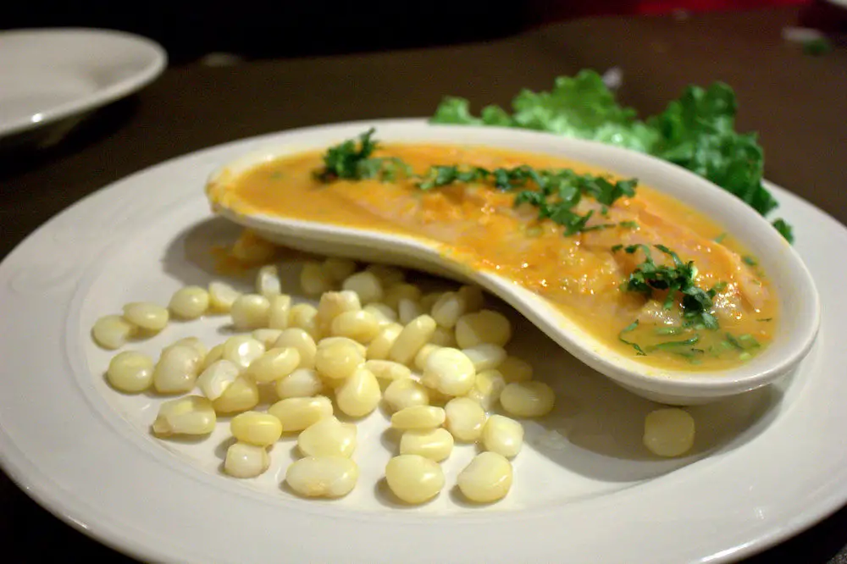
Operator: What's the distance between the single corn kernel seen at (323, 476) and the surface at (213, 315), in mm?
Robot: 95 mm
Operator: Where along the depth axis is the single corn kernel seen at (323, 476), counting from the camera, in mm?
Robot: 271 mm
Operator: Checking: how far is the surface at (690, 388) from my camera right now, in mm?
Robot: 278 mm
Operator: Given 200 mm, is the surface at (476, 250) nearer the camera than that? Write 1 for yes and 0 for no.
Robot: 0
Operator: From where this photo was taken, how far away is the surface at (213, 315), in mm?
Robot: 350 mm
